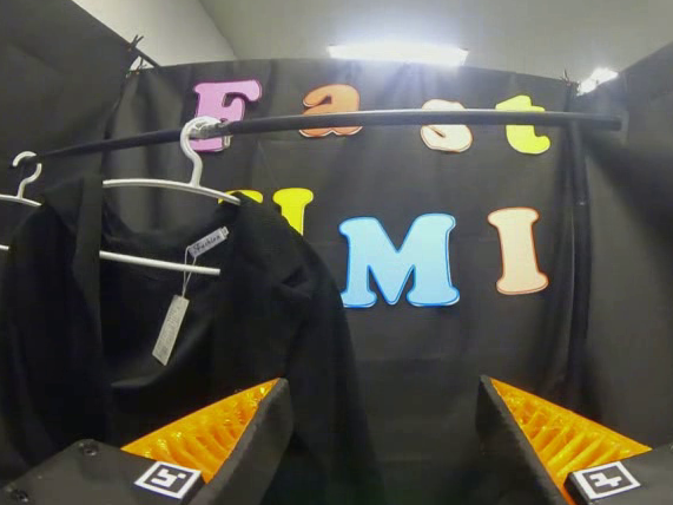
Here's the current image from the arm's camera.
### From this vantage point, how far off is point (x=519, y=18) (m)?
1.924m

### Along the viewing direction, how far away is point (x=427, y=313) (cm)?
90.0cm

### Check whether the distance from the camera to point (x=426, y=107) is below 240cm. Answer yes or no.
Yes

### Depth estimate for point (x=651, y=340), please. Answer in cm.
62.2cm

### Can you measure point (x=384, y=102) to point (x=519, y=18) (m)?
1.849m

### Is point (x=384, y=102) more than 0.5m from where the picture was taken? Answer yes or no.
Yes

